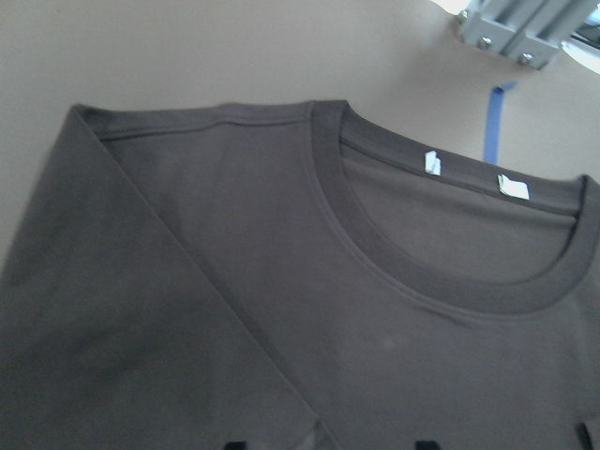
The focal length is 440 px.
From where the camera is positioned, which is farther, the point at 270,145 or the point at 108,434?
the point at 270,145

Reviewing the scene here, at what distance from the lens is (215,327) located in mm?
203

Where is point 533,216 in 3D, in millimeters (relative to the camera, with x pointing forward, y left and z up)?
(270, -145, 7)

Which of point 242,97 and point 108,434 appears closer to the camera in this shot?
point 108,434

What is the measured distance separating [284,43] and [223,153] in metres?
0.093

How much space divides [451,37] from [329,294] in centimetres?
21.8

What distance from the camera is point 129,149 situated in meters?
0.229

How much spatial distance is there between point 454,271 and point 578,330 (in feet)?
0.259

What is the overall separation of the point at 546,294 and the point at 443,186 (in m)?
0.085

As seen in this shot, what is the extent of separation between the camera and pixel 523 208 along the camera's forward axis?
0.271 meters

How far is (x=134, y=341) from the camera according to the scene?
0.193m

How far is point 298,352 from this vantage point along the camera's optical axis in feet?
0.679

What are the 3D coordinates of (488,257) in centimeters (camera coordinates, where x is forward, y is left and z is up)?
(25.2, -10.9, -1.7)

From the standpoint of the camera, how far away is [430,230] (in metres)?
0.250

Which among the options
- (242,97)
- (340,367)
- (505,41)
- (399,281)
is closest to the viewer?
(340,367)

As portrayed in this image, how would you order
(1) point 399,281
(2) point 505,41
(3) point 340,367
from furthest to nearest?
(2) point 505,41
(1) point 399,281
(3) point 340,367

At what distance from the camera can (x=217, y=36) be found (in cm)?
27.2

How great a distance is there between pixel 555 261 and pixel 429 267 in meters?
0.084

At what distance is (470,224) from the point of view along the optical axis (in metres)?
0.258

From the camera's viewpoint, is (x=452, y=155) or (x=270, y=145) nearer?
(x=270, y=145)

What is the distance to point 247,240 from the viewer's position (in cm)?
22.4

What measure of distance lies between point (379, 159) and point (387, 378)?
124 mm

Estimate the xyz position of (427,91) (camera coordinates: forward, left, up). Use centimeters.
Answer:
(29.1, -8.4, 9.1)
